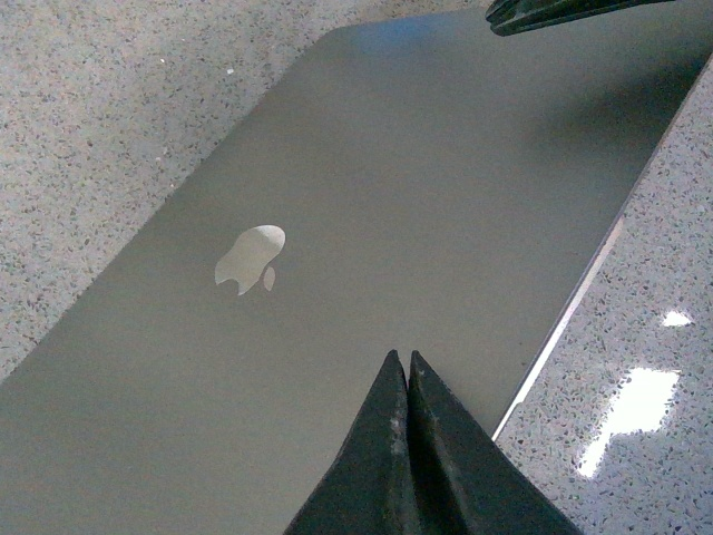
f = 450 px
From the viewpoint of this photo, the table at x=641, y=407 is 23.1 centimetres away.
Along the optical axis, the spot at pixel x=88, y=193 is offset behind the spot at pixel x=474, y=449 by 19.0 centimetres.
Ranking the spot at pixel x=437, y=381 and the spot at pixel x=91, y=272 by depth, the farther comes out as the spot at pixel x=91, y=272.
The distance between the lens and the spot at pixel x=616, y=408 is 23.0 centimetres.
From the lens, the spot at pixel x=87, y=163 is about 26.3 centimetres away.
